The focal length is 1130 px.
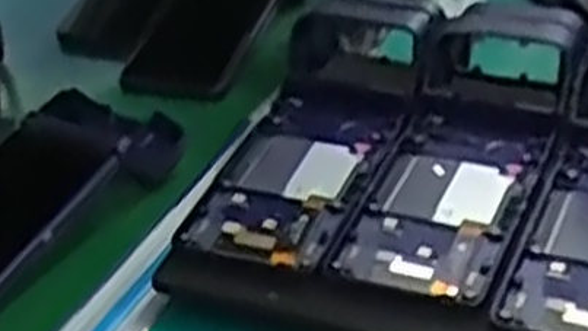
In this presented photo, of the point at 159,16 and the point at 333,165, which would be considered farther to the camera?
the point at 159,16

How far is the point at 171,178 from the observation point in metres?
0.67

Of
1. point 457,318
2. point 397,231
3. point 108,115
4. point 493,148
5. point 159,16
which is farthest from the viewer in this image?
point 159,16

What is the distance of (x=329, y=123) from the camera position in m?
0.67

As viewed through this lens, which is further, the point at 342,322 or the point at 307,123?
the point at 307,123

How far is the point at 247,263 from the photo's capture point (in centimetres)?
56.7

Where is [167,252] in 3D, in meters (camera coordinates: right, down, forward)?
(-0.065, 0.045, 0.578)

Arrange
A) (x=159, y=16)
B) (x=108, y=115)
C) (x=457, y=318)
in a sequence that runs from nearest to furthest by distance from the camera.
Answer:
(x=457, y=318) → (x=108, y=115) → (x=159, y=16)

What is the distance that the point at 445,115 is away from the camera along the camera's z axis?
26.06 inches

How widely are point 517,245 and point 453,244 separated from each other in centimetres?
3.1

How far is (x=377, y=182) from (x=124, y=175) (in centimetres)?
15.1

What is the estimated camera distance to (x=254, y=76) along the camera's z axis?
32.08 inches

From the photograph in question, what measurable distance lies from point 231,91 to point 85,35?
5.85 inches

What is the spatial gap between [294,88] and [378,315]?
20.3 cm

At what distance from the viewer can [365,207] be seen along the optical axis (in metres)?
0.60

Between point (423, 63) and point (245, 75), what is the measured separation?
176 millimetres

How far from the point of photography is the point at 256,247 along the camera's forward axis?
57.4 centimetres

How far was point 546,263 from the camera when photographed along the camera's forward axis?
552 millimetres

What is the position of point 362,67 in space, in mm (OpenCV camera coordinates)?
(42, -61, 712)

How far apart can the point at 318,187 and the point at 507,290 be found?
124 mm

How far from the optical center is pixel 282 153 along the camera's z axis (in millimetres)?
647

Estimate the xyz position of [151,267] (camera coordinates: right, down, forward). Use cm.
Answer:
(-7.3, 5.2, 57.5)

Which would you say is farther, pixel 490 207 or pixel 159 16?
pixel 159 16
